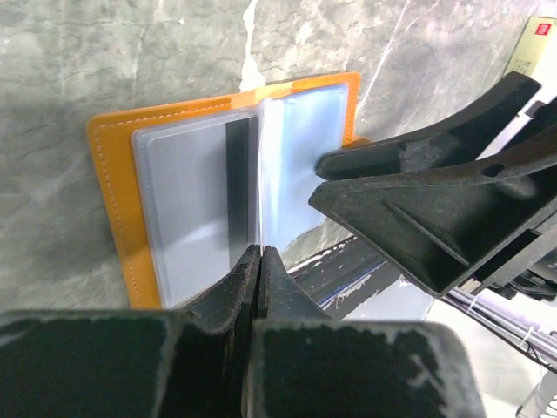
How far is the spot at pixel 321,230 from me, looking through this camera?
Maybe 0.267 m.
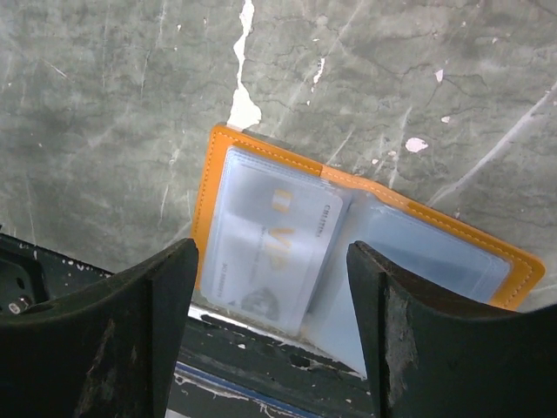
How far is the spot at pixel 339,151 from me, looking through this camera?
Maybe 0.158 m.
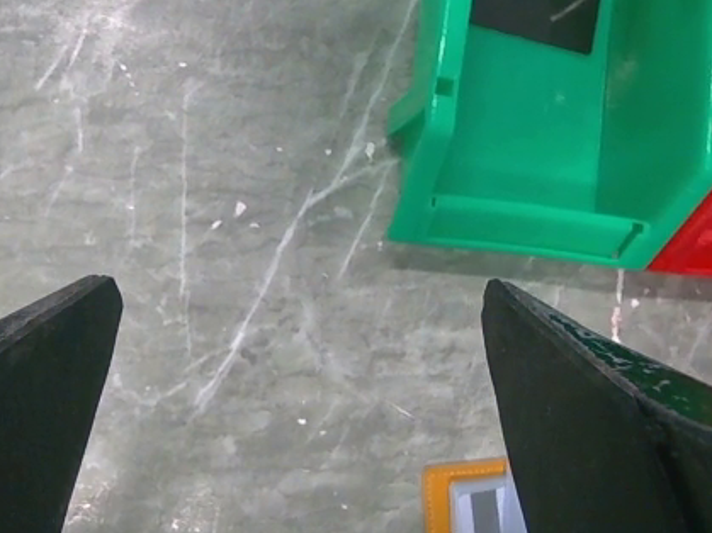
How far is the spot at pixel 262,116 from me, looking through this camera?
Maybe 0.306 m.
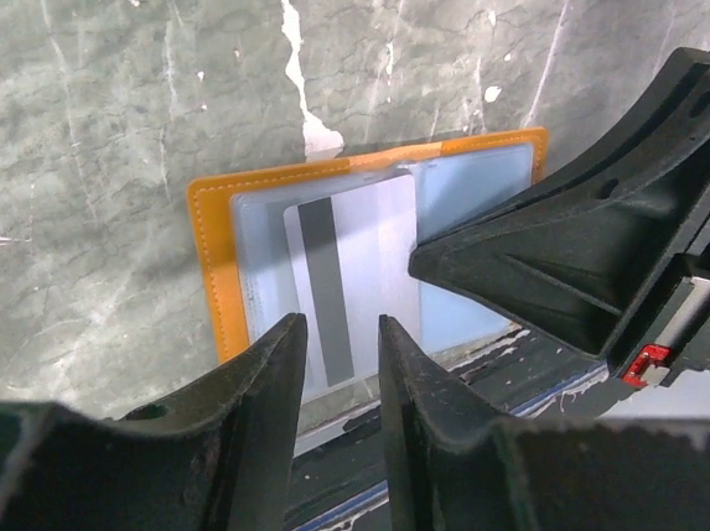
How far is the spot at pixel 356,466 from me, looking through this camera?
Maybe 0.256 m.
